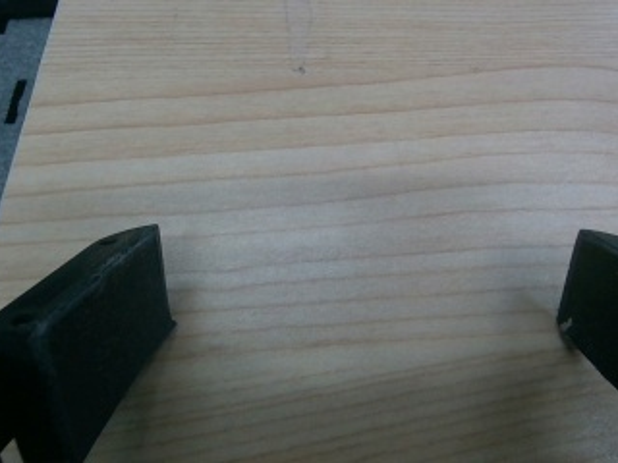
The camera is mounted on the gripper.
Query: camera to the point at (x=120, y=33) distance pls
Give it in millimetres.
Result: 140 mm.
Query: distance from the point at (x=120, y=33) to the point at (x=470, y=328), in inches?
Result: 5.5 in.
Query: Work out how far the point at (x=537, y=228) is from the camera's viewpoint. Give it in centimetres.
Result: 10.7 cm.
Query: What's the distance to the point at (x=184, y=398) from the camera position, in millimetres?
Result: 92 mm.
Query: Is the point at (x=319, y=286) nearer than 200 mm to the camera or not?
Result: Yes.
